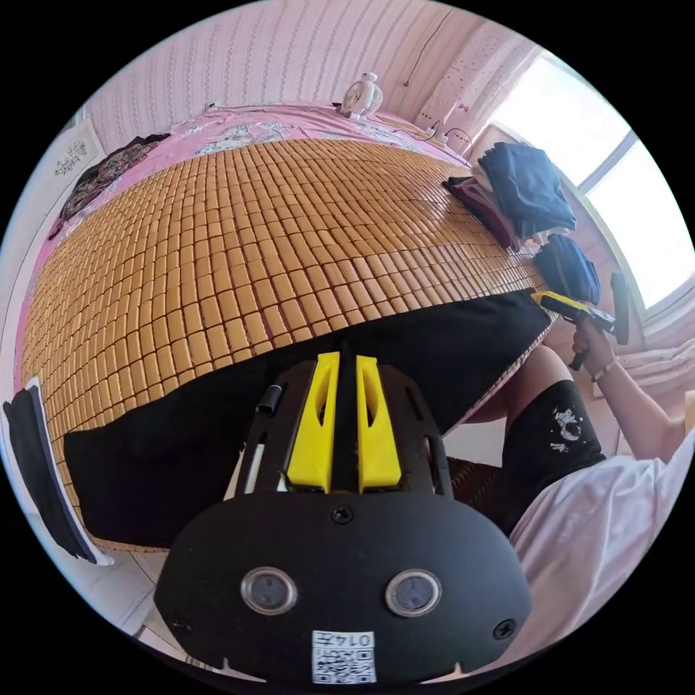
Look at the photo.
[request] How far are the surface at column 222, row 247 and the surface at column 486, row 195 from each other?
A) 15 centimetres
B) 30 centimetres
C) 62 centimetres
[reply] C
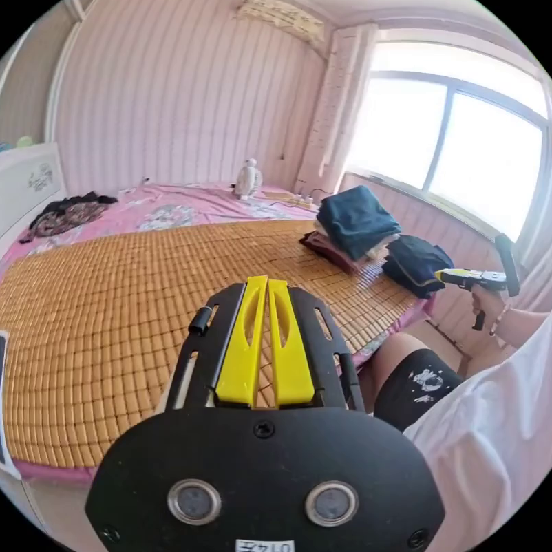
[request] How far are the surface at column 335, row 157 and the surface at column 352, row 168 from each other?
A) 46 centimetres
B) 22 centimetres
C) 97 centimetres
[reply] B
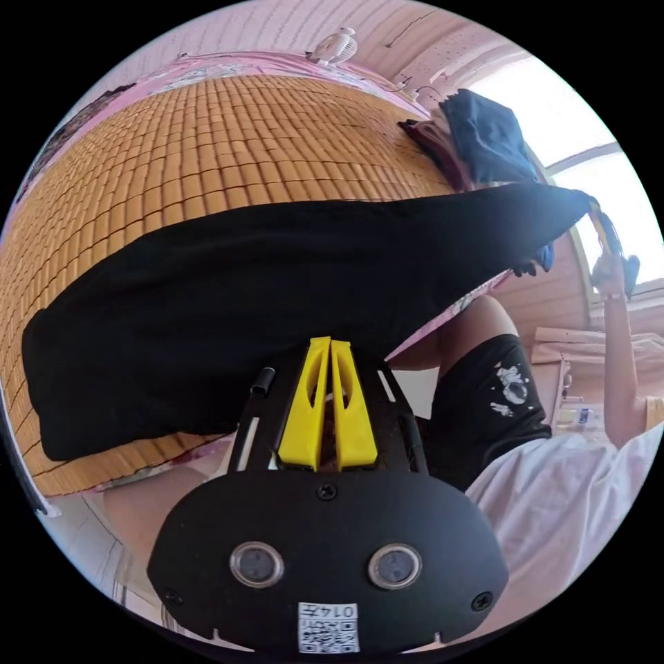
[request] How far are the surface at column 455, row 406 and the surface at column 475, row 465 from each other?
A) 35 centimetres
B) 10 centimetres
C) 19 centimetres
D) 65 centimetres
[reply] B
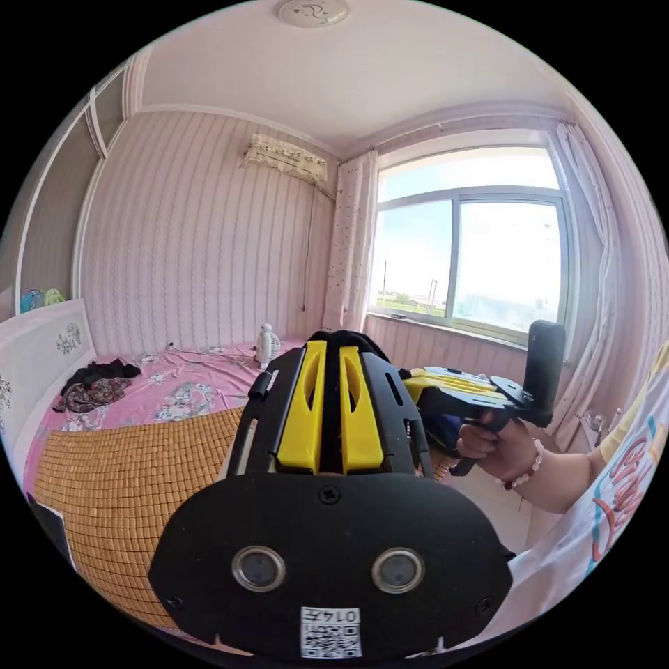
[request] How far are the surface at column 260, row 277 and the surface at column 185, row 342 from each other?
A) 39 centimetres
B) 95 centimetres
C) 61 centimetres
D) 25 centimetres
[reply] B
